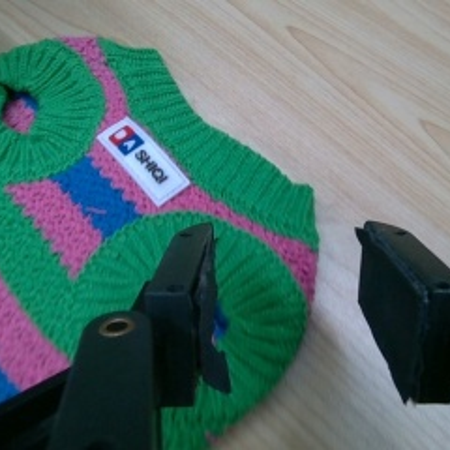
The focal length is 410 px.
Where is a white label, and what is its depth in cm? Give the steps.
Position in the image: (143, 158)
Opposite edges: (128, 173), (159, 146)
Size in the image = √((159 − 128)² + (173 − 146)²) = 41 px
Actual size ≈ 1.5 cm
Depth = focal length × actual size / size in the image = 410 × 1.5 / 41 = 15.0 cm
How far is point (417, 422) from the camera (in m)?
0.115
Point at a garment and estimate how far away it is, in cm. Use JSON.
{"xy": [15, 229], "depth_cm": 13.4}
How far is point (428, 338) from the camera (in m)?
0.069
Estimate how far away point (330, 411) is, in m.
0.116
